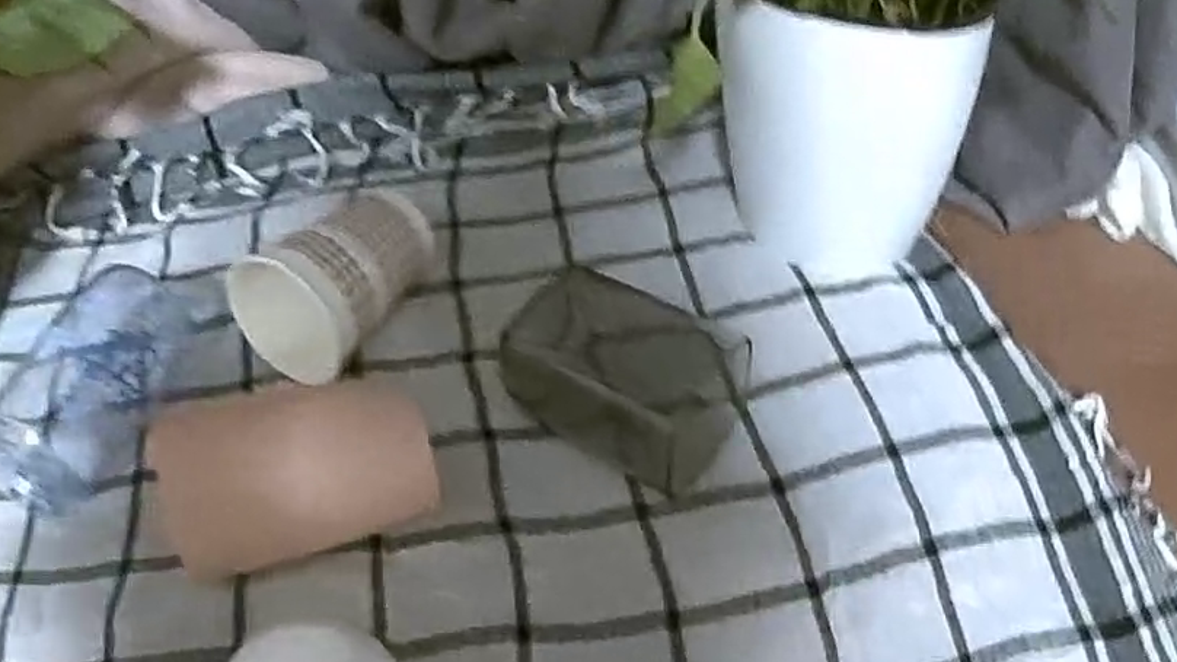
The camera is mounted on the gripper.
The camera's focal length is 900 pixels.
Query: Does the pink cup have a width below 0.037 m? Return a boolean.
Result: False
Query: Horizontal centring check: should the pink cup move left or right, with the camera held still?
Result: Right.
